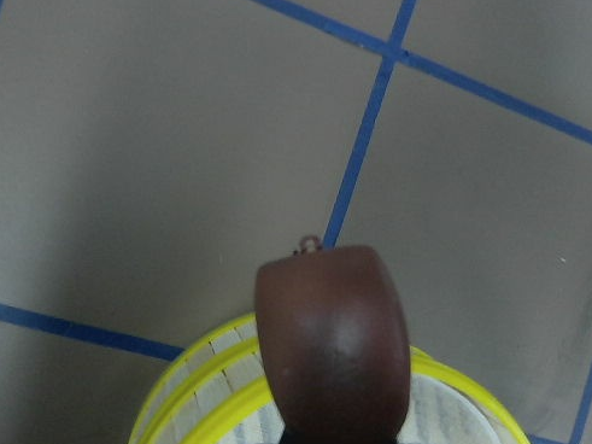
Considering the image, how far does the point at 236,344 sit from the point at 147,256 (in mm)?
86

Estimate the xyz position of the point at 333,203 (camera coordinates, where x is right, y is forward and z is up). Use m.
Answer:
(0.025, 0.380, 0.013)

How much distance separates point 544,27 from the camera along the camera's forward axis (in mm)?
417

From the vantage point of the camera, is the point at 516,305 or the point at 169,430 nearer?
the point at 169,430

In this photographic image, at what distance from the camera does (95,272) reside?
0.34 meters

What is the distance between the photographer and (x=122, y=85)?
0.34 m

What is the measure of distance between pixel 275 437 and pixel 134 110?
0.689 feet

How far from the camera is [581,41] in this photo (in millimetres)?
426

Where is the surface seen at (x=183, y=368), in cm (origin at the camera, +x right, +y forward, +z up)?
(-6.6, 32.8, -8.6)

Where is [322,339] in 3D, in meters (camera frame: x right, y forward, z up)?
(0.006, 0.128, -0.027)

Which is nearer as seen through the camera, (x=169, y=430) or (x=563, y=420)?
(x=169, y=430)

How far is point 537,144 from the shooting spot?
1.375 ft

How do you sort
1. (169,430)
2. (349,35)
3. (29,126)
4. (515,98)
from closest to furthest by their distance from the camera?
(169,430), (29,126), (349,35), (515,98)

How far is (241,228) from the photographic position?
0.36 metres

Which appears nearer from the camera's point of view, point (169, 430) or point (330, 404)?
point (330, 404)

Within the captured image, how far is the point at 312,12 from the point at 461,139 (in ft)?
0.45

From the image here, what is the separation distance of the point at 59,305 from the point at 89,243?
0.04 m

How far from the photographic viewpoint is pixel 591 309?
437 millimetres

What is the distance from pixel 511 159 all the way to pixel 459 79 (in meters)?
0.07

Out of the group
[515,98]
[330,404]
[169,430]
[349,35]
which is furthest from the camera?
[515,98]

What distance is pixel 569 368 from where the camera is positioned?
1.424ft

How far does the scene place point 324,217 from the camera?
37.9 centimetres

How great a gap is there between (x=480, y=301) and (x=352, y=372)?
310 millimetres
